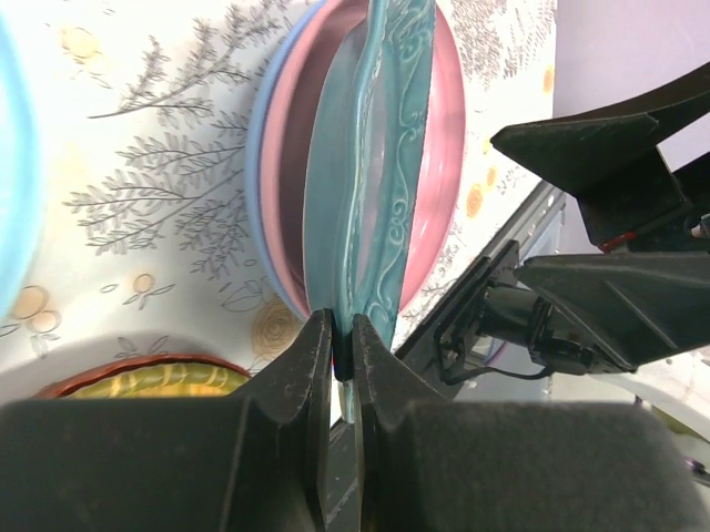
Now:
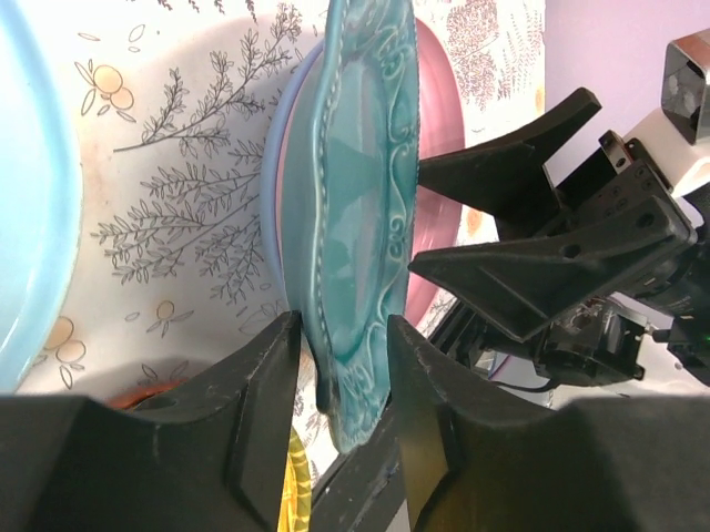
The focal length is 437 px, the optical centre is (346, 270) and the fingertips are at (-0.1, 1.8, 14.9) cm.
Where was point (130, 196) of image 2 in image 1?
[105, 166]
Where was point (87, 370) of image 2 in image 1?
[62, 341]
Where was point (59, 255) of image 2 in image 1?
[24, 223]
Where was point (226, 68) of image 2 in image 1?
[210, 35]
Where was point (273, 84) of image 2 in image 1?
[260, 54]
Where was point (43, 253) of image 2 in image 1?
[8, 220]
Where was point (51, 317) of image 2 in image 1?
[17, 286]
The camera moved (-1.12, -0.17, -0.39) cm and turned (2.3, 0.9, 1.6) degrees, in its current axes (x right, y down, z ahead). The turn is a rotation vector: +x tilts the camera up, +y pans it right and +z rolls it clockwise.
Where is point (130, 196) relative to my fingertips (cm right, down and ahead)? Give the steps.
In image 1: (105, 166)
Lens distortion: small
Corrected for the turn = (105, 166) rotated by (-2.3, -0.9, -1.6) degrees = (95, 190)
Disparity in x = 95 − 130 = -35 px
Pixels from centre = 95 − 346 = -251 px
Depth = (focal length × move right − pixels from centre × move ahead) ÷ disparity = (437 × (-1.12) − (-251) × (-0.39)) ÷ (-35) = (-489.44 − 97.89) ÷ (-35) = -587.33 ÷ (-35) = 16.8 cm
Right of the camera = (x − centre x) × depth ÷ focal length = (130 − 346) × 16.8 ÷ 437 = -8.3 cm
Down from the camera = (y − centre y) × depth ÷ focal length = (196 − 270) × 16.8 ÷ 437 = -2.8 cm
From the fingertips = (right, down, depth) − fingertips = (-8.3, -2.8, 16.8) − (-0.1, 1.8, 14.9) = (-8.2, -4.6, 1.9) cm
Would the fingertips close on that exact spot? no
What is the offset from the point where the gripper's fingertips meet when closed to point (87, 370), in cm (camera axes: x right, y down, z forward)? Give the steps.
In image 1: (62, 341)
Lens distortion: small
Corrected for the turn = (62, 341) rotated by (-2.3, -0.9, -1.6) degrees = (52, 368)
Disparity in x = 52 − 87 = -35 px
Pixels from centre = 52 − 346 = -294 px
Depth = (focal length × move right − pixels from centre × move ahead) ÷ disparity = (437 × (-1.12) − (-294) × (-0.39)) ÷ (-35) = (-489.44 − 114.66) ÷ (-35) = -604.1 ÷ (-35) = 17.3 cm
Right of the camera ≈ -10.4 cm
Down from the camera ≈ 4.0 cm
From the fingertips = (right, down, depth) − fingertips = (-10.4, 4.0, 17.3) − (-0.1, 1.8, 14.9) = (-10.3, 2.2, 2.4) cm
Would the fingertips close on that exact spot? no
